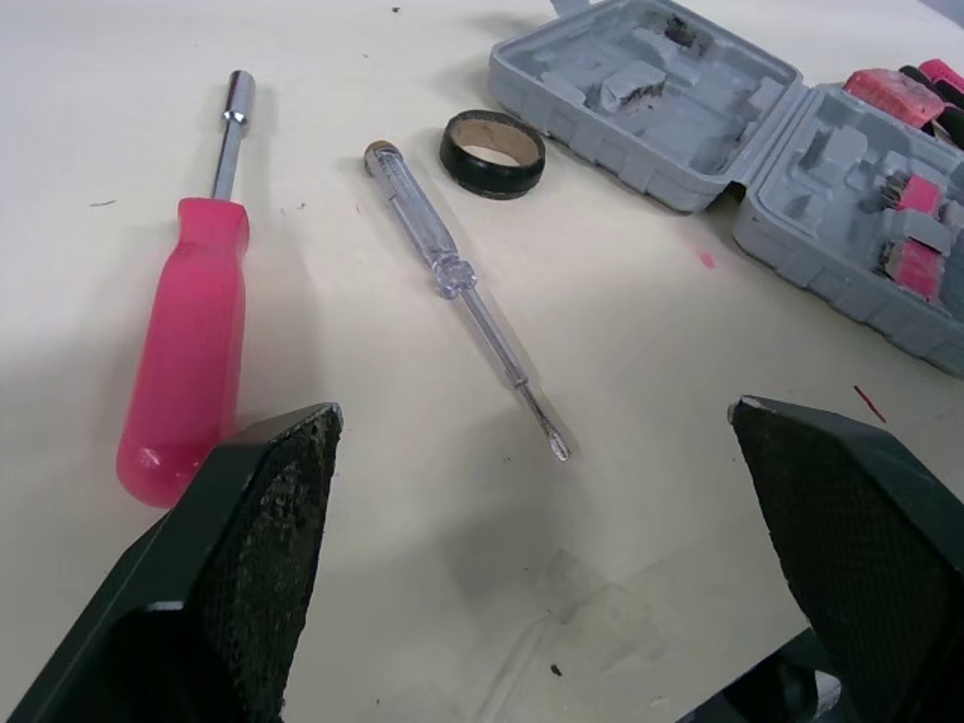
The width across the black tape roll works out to 3.7 centimetres.
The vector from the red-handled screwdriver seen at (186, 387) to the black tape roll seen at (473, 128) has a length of 14.5 centimetres.
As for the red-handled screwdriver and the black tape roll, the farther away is the black tape roll.
